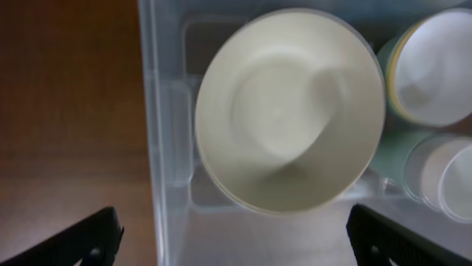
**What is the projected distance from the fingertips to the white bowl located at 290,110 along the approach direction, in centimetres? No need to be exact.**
Roughly 20 centimetres

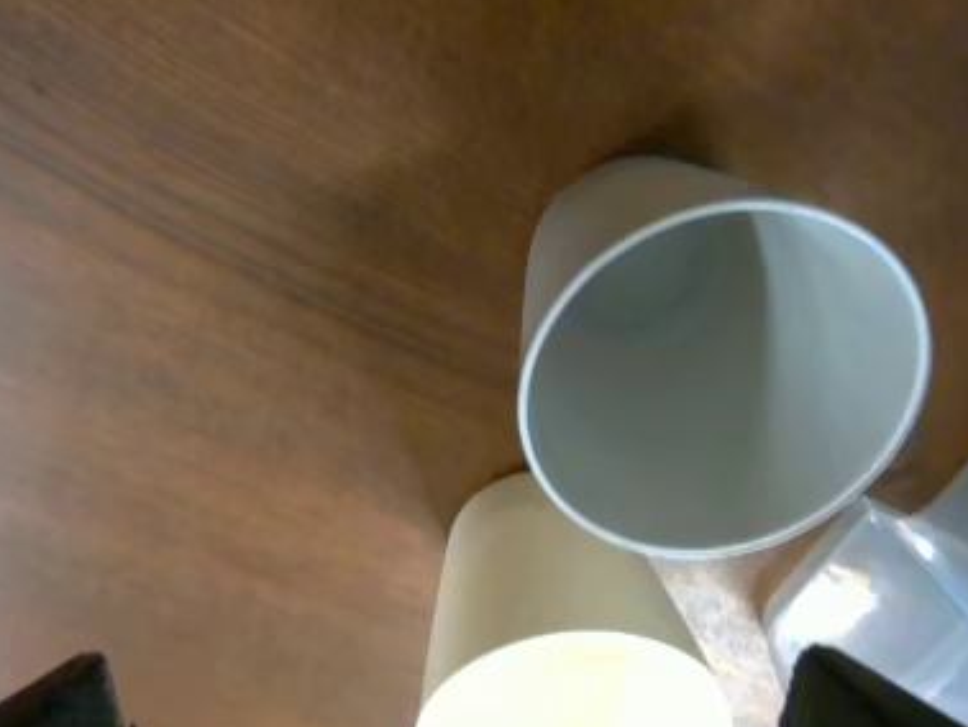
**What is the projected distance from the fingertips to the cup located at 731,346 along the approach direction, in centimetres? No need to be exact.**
Roughly 13 centimetres

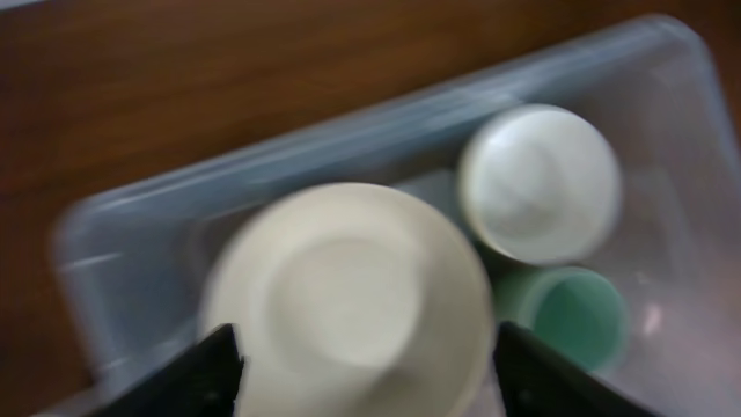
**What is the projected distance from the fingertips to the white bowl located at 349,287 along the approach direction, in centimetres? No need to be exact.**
Roughly 18 centimetres

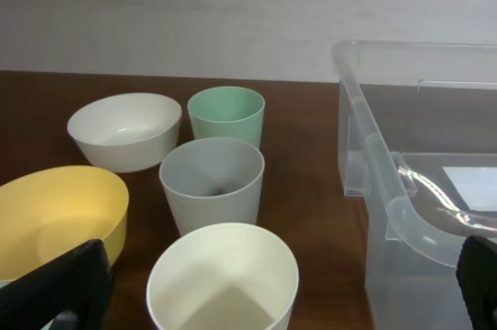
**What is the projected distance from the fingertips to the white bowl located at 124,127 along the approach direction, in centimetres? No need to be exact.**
Roughly 33 centimetres

